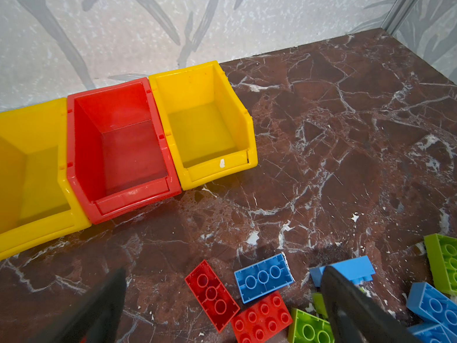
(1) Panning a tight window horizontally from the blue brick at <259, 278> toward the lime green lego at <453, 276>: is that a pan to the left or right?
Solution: Right.
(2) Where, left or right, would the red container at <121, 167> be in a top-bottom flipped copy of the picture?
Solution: Left.
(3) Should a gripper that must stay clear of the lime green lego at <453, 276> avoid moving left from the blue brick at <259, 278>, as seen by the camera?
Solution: No.
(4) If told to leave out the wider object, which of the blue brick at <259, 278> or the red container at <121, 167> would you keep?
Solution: The blue brick.
